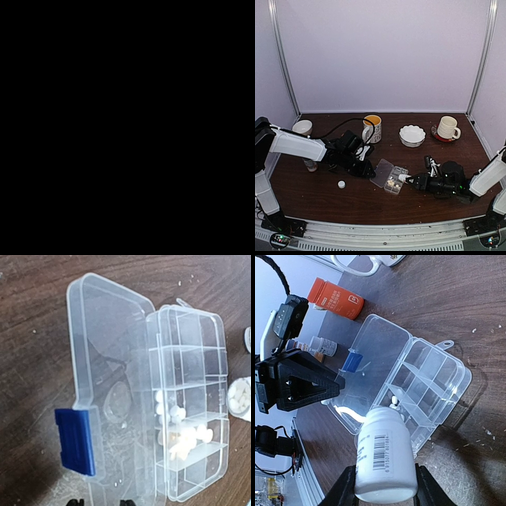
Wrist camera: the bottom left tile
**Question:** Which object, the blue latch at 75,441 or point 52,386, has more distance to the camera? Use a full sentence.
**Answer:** Between the blue latch at 75,441 and point 52,386, the one lying at greater depth is point 52,386.

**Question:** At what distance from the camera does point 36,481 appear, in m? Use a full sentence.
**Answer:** Seen from the camera, point 36,481 lies at a depth of 0.104 meters.

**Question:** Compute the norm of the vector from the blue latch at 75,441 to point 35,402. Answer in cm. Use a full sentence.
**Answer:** The actual distance between the blue latch at 75,441 and point 35,402 is close to 3.6 centimeters.

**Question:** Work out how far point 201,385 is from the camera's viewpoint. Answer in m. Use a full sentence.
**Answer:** The z-distance from the camera to point 201,385 is 0.160 meters.

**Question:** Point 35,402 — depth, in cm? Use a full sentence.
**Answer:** Point 35,402 is at a depth of 10.5 centimeters.

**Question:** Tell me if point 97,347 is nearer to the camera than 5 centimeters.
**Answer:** no

